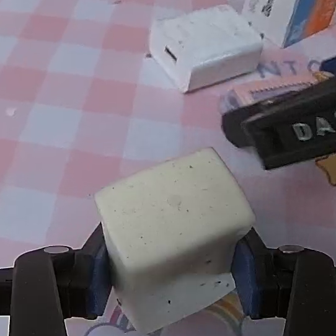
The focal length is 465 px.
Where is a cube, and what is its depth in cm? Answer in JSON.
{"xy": [173, 236], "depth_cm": 11.6}
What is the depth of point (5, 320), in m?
0.159
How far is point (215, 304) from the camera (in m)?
0.179
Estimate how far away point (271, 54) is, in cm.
29.6
